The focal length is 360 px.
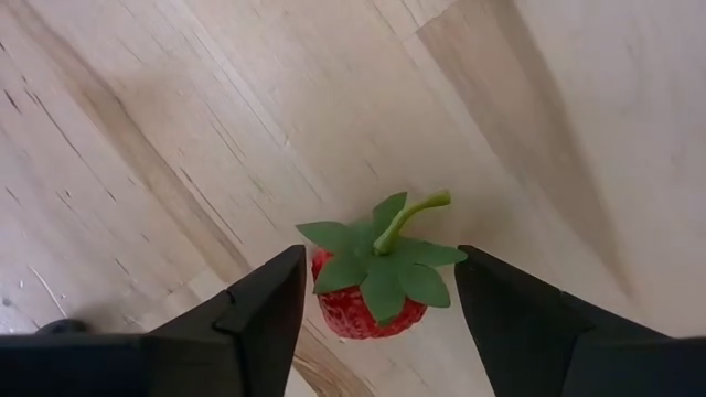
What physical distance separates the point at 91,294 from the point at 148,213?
3.3 centimetres

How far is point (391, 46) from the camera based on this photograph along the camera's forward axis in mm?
107

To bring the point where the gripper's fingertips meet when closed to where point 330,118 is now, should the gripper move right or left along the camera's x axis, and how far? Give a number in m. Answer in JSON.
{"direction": "left", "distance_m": 0.018}

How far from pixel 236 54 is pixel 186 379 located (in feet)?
0.302

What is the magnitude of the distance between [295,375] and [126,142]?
0.091m

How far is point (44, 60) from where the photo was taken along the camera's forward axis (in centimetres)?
10.4

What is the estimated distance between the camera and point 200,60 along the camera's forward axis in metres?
0.106

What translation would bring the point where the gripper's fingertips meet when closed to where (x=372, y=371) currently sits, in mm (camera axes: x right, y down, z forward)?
(-4, 38, 9)

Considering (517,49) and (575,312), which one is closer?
(575,312)

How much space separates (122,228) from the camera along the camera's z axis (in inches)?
4.33

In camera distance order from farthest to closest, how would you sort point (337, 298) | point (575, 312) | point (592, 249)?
point (592, 249) → point (337, 298) → point (575, 312)

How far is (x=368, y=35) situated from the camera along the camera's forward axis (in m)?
0.107

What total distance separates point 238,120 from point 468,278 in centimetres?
8.1

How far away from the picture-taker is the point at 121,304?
0.113 m

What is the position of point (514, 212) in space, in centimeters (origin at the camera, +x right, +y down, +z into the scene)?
(5.1, 0.3, 11.5)

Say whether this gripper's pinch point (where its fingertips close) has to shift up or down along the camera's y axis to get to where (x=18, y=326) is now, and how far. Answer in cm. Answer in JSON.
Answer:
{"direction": "down", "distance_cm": 2.1}

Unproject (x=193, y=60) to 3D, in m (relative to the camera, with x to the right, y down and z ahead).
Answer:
(-0.048, -0.042, 0.105)

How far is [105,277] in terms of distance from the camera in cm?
11.1

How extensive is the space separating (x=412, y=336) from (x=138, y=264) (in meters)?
0.091

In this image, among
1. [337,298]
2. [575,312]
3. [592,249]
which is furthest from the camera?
[592,249]

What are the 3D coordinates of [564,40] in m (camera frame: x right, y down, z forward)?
(0.064, -0.050, 0.109)

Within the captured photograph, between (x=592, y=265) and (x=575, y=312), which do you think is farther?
(x=592, y=265)

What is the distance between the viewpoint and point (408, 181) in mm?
112

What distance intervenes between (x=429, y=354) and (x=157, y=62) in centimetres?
12.6

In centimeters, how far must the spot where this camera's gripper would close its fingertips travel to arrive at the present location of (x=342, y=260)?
1.8

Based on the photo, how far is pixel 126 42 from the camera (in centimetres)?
10.4
